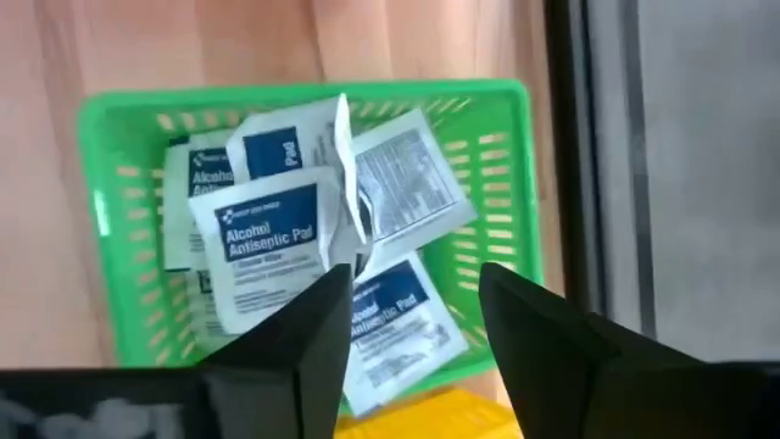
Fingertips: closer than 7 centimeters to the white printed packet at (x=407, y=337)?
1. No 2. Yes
2.
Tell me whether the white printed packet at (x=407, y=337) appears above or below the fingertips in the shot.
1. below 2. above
1.
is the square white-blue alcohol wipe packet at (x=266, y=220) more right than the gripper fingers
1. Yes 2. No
2.
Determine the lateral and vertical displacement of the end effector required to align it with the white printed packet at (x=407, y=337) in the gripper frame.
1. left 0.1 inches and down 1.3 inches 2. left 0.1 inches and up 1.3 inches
1.
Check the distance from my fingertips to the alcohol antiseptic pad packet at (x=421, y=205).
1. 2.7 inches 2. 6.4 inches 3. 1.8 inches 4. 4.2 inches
3.
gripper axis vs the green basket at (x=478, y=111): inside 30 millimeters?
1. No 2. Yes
1.
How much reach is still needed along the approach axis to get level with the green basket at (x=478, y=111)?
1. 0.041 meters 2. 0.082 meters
2.
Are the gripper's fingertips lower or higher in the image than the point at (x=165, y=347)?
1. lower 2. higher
2.
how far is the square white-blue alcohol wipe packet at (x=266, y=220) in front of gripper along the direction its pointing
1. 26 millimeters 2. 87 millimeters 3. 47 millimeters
1.
